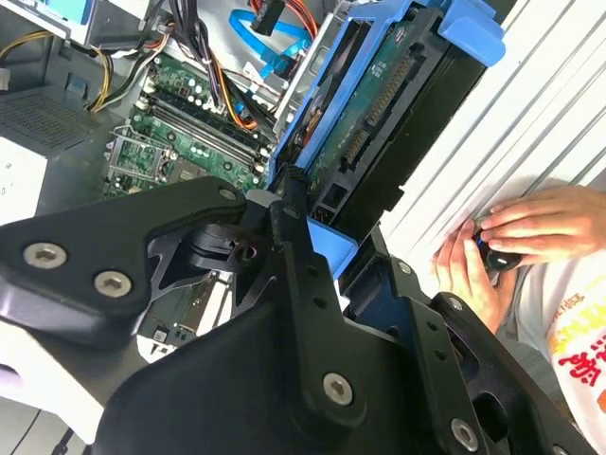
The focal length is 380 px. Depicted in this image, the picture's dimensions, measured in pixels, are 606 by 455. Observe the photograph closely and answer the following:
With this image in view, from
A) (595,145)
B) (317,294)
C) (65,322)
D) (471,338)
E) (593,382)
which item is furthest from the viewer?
(593,382)

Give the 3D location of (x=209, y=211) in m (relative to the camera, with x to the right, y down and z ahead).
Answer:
(-0.024, -0.004, 0.100)

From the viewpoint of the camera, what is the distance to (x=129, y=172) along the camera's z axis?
466 millimetres

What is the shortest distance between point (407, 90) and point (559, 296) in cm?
70.1

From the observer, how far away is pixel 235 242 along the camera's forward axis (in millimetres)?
110

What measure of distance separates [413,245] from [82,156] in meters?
0.420

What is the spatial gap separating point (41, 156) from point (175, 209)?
0.303 m

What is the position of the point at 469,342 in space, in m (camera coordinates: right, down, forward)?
(0.048, 0.033, 0.106)

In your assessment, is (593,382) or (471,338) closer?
(471,338)

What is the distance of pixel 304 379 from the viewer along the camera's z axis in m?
0.061

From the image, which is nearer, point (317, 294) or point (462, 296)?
point (317, 294)

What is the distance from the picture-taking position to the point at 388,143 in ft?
0.383

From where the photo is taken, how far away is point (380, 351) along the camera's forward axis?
0.277 feet

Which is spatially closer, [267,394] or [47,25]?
[267,394]

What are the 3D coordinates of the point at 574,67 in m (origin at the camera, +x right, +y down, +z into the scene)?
(0.305, -0.177, 0.415)

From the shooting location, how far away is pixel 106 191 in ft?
1.601

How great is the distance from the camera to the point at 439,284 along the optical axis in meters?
0.525

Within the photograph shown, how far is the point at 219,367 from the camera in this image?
2.54 inches

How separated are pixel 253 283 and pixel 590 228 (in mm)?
475

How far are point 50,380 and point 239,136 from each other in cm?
39.6

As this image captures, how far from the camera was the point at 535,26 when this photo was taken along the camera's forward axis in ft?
1.307

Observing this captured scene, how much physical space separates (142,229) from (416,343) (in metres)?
0.065

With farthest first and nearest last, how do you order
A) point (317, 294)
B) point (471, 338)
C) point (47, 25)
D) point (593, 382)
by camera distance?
point (593, 382)
point (47, 25)
point (471, 338)
point (317, 294)
